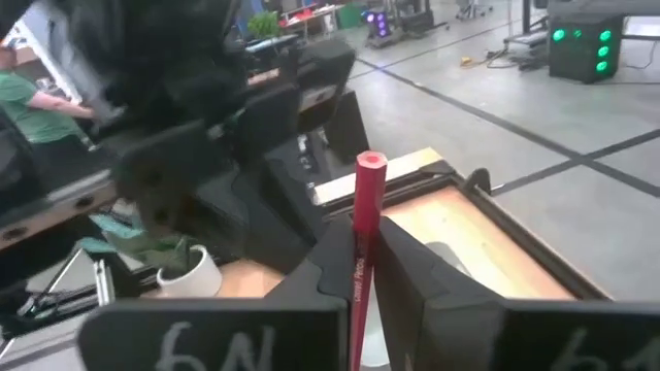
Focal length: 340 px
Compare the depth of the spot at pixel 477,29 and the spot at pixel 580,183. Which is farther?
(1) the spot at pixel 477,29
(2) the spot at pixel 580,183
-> (1) the spot at pixel 477,29
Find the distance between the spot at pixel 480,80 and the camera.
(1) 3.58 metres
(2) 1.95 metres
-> (1) 3.58 metres
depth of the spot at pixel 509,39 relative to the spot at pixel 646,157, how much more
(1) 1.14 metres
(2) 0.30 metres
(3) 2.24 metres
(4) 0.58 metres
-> (3) 2.24 metres
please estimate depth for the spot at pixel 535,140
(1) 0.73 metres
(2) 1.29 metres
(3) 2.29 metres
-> (3) 2.29 metres
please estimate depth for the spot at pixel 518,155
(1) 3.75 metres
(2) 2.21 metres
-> (2) 2.21 metres
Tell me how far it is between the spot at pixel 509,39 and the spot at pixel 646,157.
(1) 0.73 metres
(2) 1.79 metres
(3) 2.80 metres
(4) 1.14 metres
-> (3) 2.80 metres
